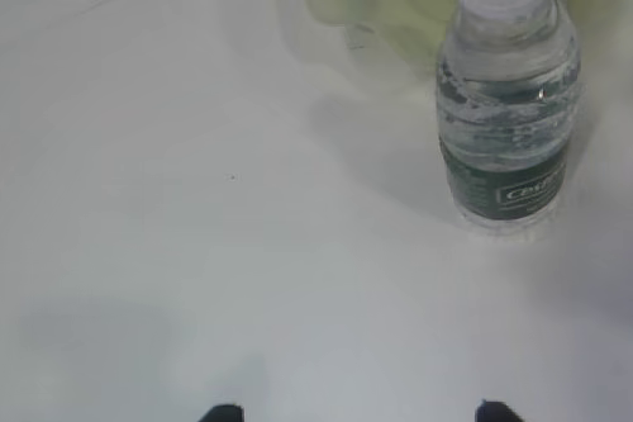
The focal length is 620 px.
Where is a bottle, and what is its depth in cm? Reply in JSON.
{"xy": [509, 62], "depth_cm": 22.3}
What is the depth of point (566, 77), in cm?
23.7
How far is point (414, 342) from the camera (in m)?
0.346
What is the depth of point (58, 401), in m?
0.393
